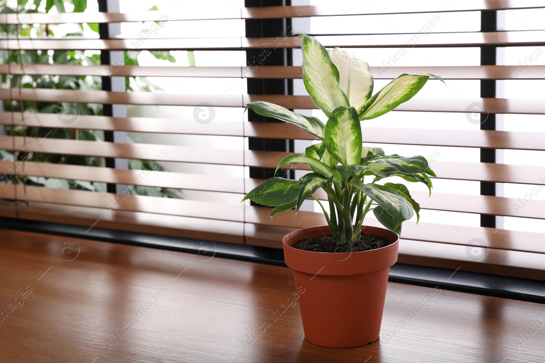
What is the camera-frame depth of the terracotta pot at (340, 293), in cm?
124.5
